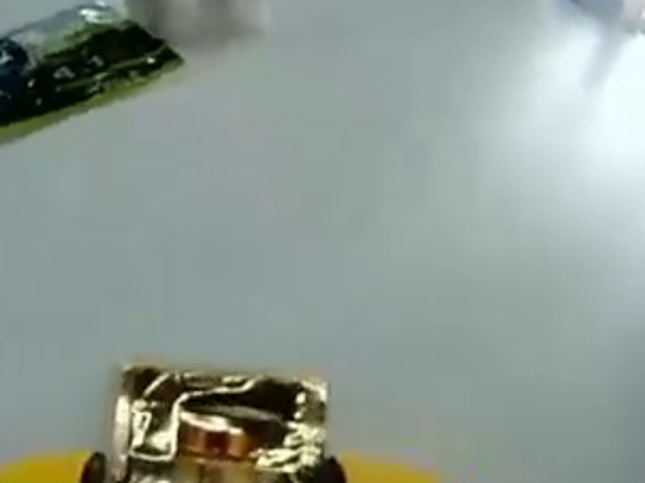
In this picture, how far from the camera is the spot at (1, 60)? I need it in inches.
Around 8.7 in.
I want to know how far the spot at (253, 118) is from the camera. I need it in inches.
About 8.6 in.
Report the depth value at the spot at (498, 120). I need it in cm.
It's about 26.8 cm away.
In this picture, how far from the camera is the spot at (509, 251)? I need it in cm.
Its depth is about 19.4 cm.
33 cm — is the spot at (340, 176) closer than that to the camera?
Yes
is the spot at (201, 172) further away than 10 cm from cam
Yes
